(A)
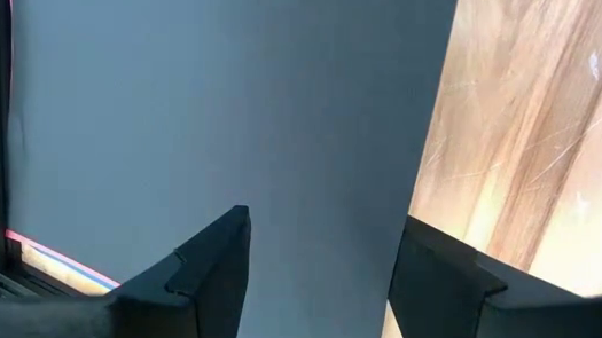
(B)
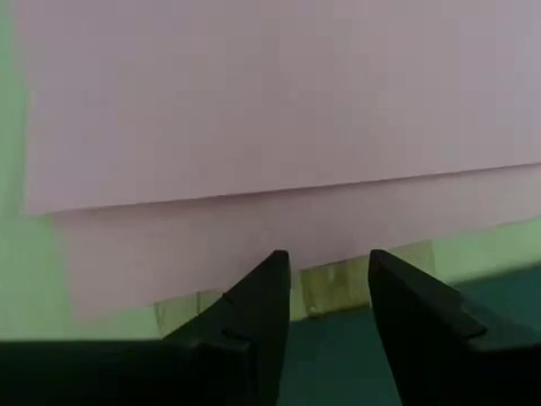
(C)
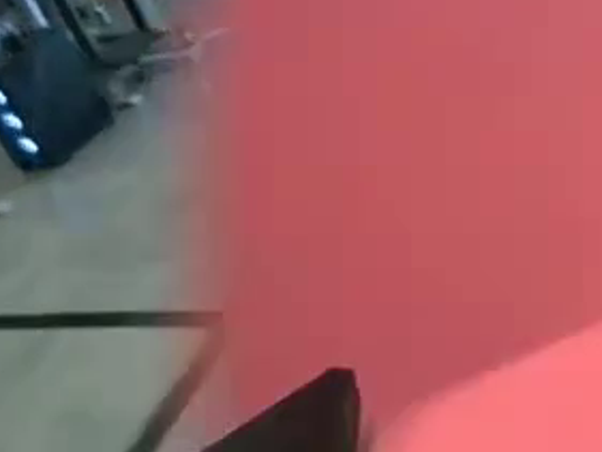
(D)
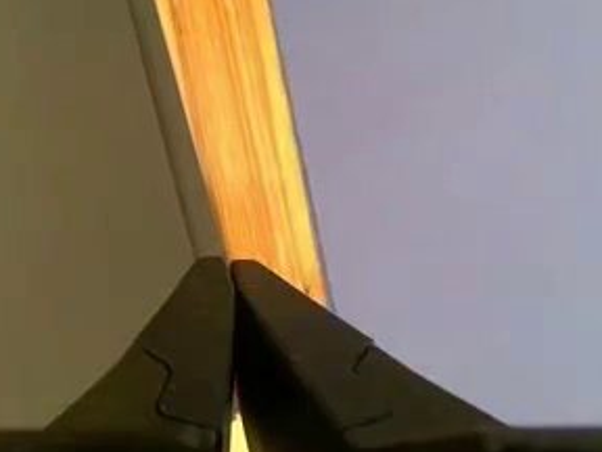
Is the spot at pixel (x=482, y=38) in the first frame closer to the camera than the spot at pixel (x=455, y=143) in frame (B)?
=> No
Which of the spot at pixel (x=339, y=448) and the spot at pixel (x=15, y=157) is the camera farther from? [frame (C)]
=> spot at pixel (x=15, y=157)
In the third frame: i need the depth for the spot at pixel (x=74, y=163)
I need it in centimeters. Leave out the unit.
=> 348.2
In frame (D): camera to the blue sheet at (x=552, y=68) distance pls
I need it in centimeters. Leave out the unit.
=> 19.4
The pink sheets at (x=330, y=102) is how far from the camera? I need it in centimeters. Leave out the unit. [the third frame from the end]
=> 11.1
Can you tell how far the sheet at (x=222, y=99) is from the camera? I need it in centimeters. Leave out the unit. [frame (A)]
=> 18.8
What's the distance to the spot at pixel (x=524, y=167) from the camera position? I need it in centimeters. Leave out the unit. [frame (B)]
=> 11.7
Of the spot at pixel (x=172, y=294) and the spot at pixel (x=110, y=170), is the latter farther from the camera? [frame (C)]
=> Yes
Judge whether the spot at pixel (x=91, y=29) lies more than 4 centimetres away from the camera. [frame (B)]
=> Yes
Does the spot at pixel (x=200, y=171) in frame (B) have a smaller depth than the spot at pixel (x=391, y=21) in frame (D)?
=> Yes
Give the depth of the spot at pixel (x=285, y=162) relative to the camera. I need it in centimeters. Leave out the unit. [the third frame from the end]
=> 11.1
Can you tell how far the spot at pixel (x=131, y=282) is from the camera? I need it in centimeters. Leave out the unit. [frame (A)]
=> 6.2
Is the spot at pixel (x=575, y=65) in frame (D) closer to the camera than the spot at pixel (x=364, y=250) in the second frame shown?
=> No
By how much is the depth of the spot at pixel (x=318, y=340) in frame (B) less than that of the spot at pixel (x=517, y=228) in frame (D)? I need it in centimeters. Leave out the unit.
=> 8.0
